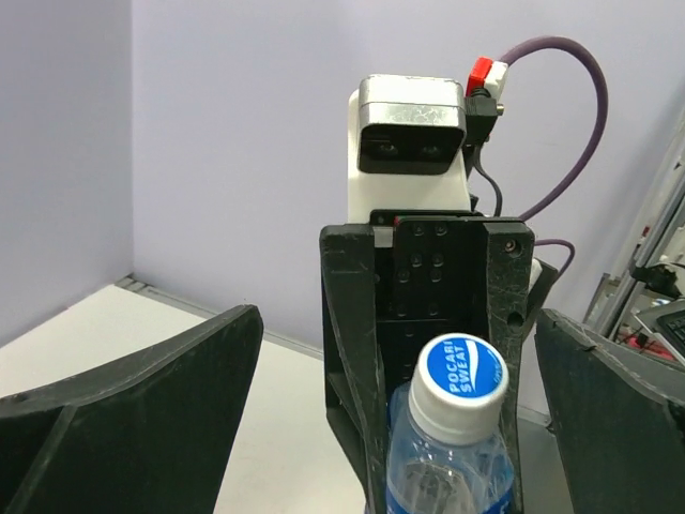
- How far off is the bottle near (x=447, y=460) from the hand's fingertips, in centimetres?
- 4.9 centimetres.
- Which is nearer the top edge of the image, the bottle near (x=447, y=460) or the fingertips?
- The fingertips.
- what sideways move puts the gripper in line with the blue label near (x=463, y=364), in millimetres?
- Right: 22 millimetres.
